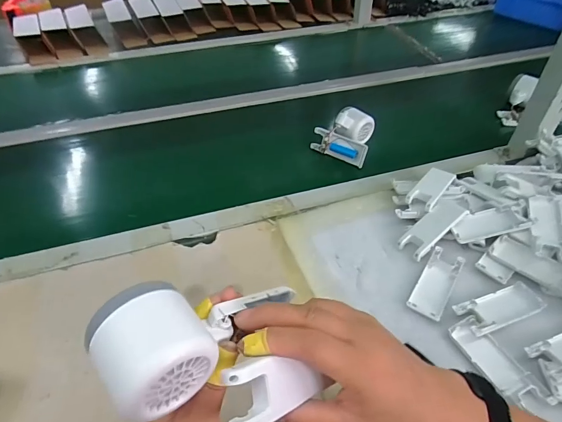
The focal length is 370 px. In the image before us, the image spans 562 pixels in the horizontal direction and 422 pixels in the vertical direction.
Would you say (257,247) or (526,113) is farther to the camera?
(526,113)

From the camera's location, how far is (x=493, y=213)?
49.7cm

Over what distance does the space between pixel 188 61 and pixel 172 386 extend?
99.6cm

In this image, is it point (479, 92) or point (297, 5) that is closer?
point (479, 92)

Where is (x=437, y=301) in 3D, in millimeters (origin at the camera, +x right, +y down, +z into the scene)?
(187, 108, 444)

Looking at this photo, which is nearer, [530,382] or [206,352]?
[206,352]

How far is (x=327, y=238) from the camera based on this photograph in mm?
512

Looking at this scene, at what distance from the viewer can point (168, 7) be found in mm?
1057

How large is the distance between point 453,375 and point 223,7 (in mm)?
1083

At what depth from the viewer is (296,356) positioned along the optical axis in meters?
0.226

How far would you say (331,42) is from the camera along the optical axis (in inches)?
42.47

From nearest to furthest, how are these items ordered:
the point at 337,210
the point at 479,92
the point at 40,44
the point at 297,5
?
the point at 337,210
the point at 479,92
the point at 40,44
the point at 297,5

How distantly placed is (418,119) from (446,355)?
24.80 inches

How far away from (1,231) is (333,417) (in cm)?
117.9

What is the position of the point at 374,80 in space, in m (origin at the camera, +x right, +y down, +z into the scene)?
(0.218, -0.302, 0.864)

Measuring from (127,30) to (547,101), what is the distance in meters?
0.977

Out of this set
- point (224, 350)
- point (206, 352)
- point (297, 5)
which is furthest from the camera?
point (297, 5)

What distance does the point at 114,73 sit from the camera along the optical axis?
1014 mm

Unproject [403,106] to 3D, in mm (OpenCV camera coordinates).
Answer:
(296, -252, 902)

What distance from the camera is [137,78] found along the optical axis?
1.033 m

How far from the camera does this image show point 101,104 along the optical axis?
103.2 cm

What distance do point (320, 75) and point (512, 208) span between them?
0.774 m

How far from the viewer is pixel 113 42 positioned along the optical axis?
1001 millimetres
